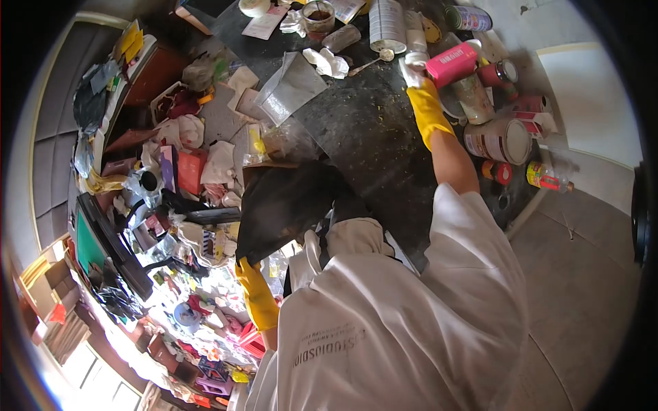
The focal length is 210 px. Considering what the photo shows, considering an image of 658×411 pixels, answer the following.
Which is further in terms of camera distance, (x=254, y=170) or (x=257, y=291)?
(x=254, y=170)

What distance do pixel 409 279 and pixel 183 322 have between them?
2275mm

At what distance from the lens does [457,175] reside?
29.2 cm

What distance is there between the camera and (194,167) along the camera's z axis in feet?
3.777

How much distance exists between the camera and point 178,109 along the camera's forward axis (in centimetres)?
101.2

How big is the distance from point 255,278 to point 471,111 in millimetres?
771

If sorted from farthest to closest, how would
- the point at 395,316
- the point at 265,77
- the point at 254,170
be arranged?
the point at 254,170 → the point at 265,77 → the point at 395,316

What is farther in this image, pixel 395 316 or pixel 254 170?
pixel 254 170

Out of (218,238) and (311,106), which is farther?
(218,238)

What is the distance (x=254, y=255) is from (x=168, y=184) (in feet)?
3.790

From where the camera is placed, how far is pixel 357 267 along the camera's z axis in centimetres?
29.2

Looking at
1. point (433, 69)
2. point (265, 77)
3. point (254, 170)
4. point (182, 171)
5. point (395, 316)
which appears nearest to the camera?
point (395, 316)

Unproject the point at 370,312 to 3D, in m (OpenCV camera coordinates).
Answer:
(0.048, 0.111, 0.218)

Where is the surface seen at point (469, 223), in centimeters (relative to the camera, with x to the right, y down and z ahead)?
(15.5, 0.9, 19.4)

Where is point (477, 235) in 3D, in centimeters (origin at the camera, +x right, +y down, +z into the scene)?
(15.3, 2.1, 17.6)

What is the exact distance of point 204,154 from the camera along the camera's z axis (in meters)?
1.138

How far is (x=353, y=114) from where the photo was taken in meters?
0.531

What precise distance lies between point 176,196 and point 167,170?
0.203m

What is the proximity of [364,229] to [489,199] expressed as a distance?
21.68 inches

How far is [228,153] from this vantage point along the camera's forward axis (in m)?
1.277

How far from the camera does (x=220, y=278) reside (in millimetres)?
1658

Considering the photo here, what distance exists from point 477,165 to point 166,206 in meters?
1.867

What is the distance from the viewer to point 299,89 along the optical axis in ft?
1.651
